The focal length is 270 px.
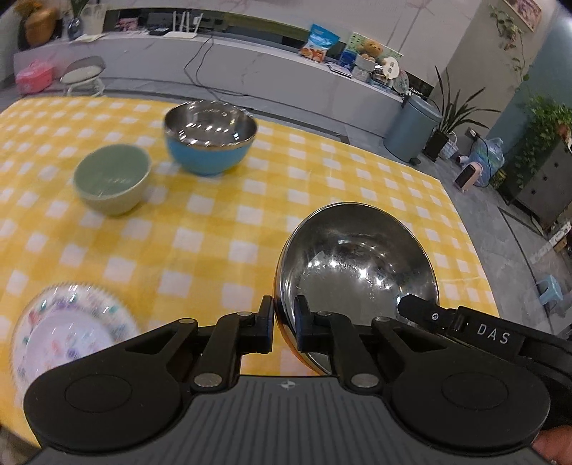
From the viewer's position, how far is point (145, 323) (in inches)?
7.90

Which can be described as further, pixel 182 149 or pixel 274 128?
pixel 274 128

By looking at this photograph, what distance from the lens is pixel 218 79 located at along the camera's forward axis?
133.3cm

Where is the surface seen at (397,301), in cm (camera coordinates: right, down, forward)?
(8.4, 4.8, 18.6)

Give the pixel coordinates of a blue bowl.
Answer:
[210, 141]

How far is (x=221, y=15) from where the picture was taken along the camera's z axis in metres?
1.181

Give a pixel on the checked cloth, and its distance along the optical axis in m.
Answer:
(200, 229), 0.282 m

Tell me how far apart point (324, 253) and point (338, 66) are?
167.8 cm

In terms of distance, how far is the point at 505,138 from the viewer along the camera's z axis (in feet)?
5.391

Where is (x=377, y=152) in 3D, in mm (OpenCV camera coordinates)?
(539, -510, 1459)

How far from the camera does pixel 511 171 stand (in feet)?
5.817

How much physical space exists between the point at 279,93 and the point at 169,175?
4.462 feet

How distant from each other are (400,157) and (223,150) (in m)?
1.500

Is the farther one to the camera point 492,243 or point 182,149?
point 492,243

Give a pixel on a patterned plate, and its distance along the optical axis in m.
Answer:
(68, 339), 0.159 m

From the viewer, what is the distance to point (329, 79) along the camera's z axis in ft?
4.398

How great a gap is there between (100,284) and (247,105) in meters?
1.391

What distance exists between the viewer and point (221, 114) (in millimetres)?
335

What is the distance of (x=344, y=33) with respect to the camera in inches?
50.53

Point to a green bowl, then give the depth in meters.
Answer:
(113, 177), 0.265 meters

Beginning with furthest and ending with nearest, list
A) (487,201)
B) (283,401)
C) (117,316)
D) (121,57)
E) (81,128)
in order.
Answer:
(487,201) → (121,57) → (81,128) → (117,316) → (283,401)
